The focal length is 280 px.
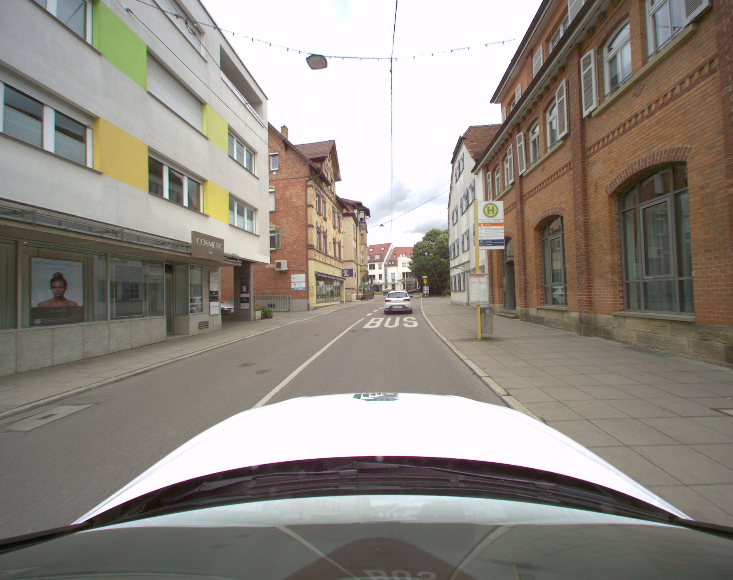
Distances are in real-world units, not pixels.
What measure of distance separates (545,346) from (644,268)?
2.70 metres

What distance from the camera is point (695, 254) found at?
480 cm

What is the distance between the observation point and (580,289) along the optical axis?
25.0ft

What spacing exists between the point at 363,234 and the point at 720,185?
40685 mm

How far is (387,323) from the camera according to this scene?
1232 cm

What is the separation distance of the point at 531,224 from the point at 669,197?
4954 mm

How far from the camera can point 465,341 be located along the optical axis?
7.45 meters

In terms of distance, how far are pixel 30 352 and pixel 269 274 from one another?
17.5m

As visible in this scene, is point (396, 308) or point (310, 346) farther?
point (396, 308)

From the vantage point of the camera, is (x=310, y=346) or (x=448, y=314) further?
(x=448, y=314)

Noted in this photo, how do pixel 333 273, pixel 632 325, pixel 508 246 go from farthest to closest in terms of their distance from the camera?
pixel 333 273
pixel 508 246
pixel 632 325

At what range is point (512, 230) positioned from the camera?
12.0 m

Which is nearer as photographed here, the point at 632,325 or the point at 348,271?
the point at 632,325

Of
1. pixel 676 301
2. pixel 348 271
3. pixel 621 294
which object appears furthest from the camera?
pixel 348 271

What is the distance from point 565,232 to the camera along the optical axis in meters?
8.37

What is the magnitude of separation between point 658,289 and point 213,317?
13641 millimetres

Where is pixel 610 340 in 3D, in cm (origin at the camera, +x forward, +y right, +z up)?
(669, 602, -122)

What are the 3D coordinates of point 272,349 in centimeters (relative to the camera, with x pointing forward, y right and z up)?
(757, -255, -160)

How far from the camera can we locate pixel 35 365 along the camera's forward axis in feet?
19.0

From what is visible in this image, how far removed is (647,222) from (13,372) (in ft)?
45.3

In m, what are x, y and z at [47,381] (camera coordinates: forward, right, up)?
(5.11, -5.75, -1.62)

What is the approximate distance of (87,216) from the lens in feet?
22.1

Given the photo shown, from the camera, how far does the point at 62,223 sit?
634cm
